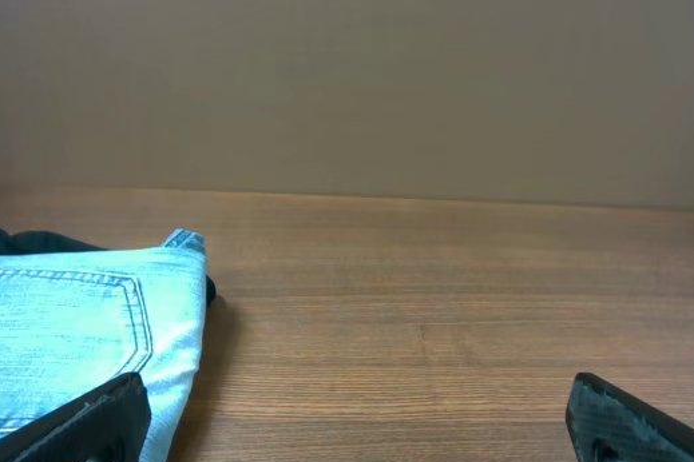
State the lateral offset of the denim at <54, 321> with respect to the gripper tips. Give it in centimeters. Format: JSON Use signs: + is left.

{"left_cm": 19.8}

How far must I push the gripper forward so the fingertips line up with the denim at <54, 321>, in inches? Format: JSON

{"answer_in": 6.1}

